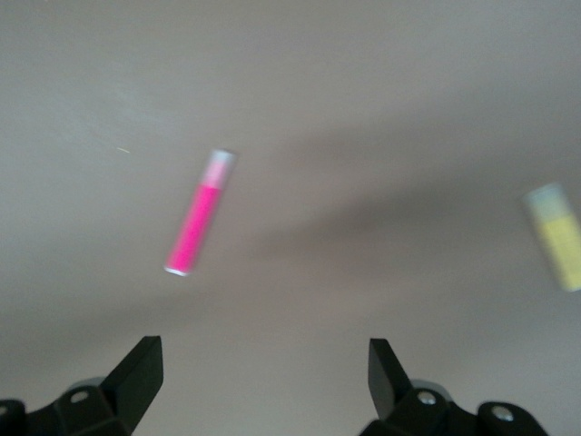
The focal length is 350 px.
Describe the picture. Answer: Two blurry, brightly coloured pen-like sticks, one pink and one yellow, lie on a plain grey surface, with two black gripper fingers at the bottom edge.
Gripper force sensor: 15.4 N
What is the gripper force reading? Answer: The gripper force reading is 15.4 N.
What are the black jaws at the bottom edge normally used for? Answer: Gripping and holding objects
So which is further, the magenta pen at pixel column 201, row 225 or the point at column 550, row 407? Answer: the point at column 550, row 407
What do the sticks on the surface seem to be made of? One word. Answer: Plastic
